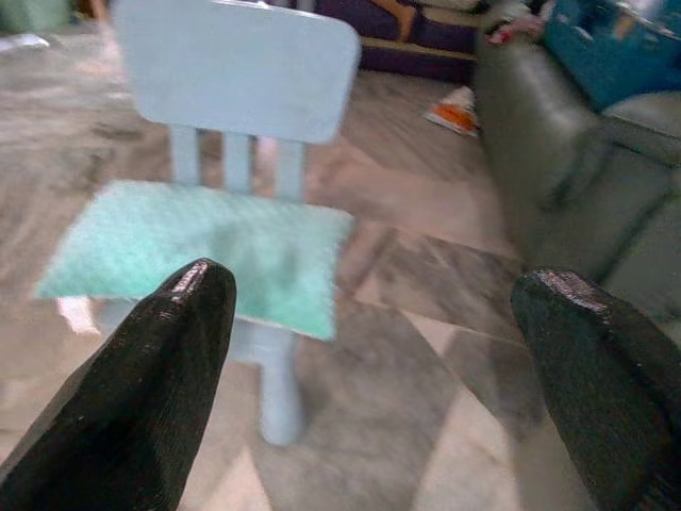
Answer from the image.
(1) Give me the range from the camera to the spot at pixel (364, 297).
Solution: 102.0 cm
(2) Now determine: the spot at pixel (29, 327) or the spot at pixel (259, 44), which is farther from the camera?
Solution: the spot at pixel (29, 327)
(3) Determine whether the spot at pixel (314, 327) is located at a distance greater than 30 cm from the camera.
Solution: yes
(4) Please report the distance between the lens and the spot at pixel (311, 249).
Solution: 61.4 cm
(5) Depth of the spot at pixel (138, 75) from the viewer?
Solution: 62.4 cm
